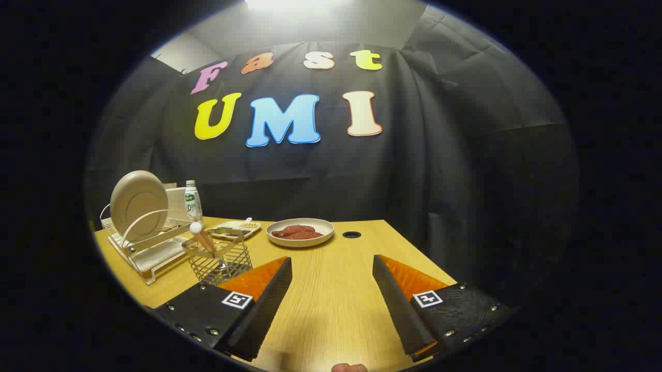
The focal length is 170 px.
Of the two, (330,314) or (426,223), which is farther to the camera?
(426,223)

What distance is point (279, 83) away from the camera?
0.664 m

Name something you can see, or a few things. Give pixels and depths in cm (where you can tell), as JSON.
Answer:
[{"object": "bottle", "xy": [192, 201], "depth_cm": 41.2}, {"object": "bowl", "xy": [300, 232], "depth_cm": 42.2}, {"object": "dish rack", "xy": [149, 247]}, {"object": "spoon", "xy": [201, 237]}, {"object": "small tray", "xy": [236, 229]}, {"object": "wire basket", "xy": [221, 263]}]

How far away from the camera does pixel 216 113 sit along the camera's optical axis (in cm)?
63.3

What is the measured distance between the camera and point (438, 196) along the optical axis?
61.0 centimetres

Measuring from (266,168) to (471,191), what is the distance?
2.752ft

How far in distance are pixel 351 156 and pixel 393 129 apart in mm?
246

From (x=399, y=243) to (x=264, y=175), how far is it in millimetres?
593

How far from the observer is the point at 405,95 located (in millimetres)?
666

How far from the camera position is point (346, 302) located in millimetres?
170

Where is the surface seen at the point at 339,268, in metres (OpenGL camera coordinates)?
(0.006, -0.153, -0.269)

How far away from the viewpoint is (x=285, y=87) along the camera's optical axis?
66.8 cm

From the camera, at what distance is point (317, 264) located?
0.289m

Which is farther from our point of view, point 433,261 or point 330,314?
point 433,261

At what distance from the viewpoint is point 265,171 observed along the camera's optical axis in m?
0.676

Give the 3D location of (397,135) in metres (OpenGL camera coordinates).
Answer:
(0.282, 0.297, -0.691)

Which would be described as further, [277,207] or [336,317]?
[277,207]

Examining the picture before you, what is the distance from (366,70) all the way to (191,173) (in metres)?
1.140
